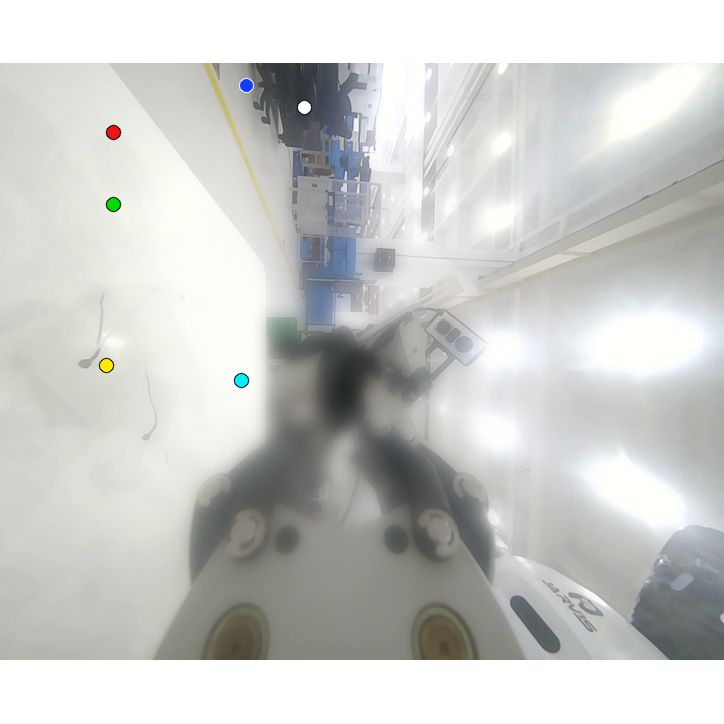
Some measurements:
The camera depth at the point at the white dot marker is 2818 millimeters.
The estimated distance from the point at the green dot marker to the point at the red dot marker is 67 millimeters.
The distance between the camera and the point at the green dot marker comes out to 234 millimeters.
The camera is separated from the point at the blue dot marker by 2372 millimeters.
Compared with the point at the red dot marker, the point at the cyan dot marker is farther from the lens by 340 millimeters.
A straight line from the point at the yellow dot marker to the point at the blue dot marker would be 3437 millimeters long.
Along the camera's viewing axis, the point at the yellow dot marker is 226 millimeters out.
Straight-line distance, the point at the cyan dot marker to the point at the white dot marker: 3639 millimeters.
